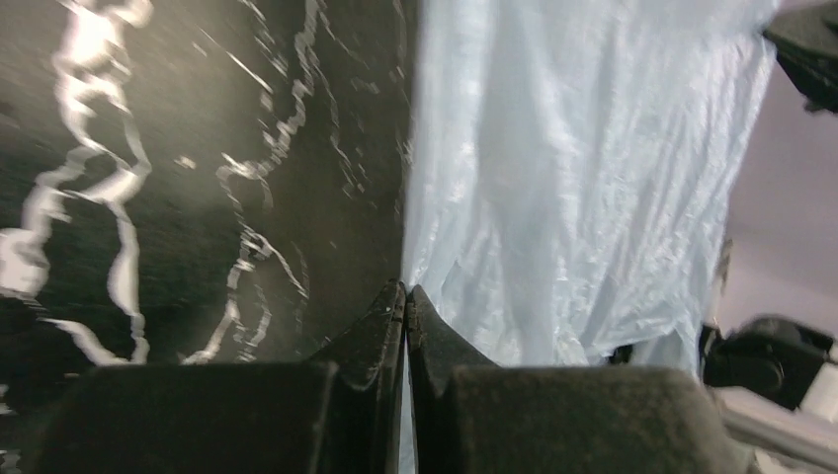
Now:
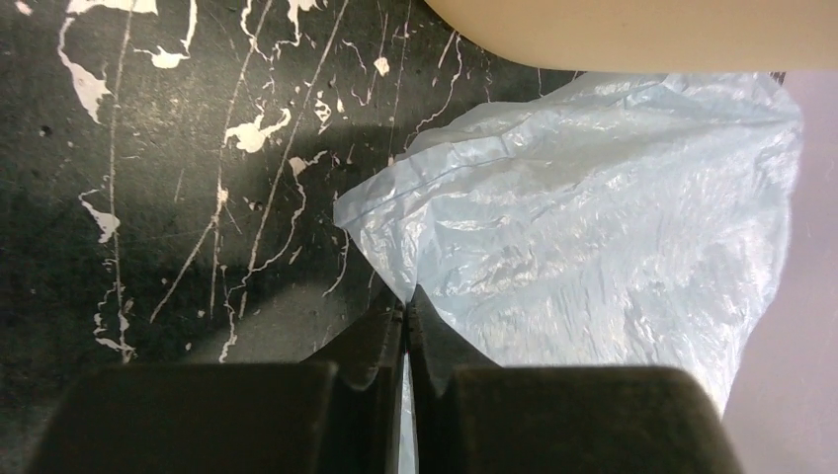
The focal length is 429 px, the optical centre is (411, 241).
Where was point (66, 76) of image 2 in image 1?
out of view
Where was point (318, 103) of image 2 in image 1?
out of view
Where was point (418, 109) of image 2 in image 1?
out of view
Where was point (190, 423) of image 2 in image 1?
on the gripper
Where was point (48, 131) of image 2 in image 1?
out of view
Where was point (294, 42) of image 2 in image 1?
out of view
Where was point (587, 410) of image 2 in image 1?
on the gripper
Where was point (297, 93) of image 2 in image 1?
out of view
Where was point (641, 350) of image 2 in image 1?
out of view
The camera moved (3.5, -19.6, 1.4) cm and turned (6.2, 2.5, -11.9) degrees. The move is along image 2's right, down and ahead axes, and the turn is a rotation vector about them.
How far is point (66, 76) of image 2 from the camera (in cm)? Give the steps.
In image 1: out of view, so can't triangulate
Depth: about 10.2 cm
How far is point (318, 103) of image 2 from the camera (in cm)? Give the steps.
In image 1: out of view, so can't triangulate
Depth: about 14.5 cm
